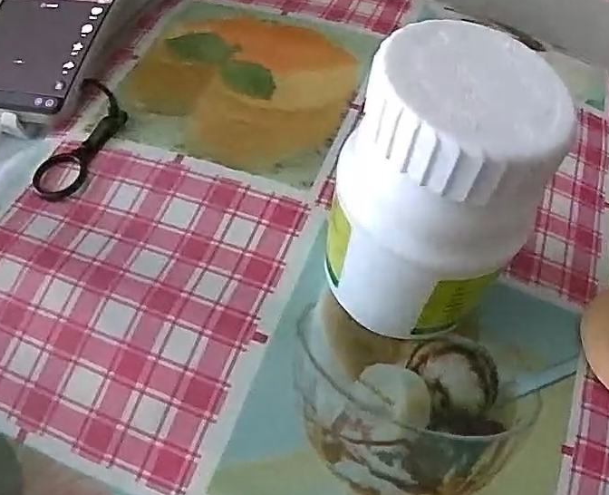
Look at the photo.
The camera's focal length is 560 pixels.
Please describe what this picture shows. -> A white plastic bottle with a ribbed cap stands on a table covering printed with pink checks and pictures of desserts, with a phone and a black ring-shaped item nearby.
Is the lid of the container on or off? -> On
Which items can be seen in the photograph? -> A white bottle, a phone, a black ring-shaped item and a patterned table covering are in view.
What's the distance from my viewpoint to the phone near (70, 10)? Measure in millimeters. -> 248
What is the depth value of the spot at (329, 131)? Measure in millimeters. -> 241
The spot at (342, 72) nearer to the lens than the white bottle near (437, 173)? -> no
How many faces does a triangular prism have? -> A triangular prism has five faces.
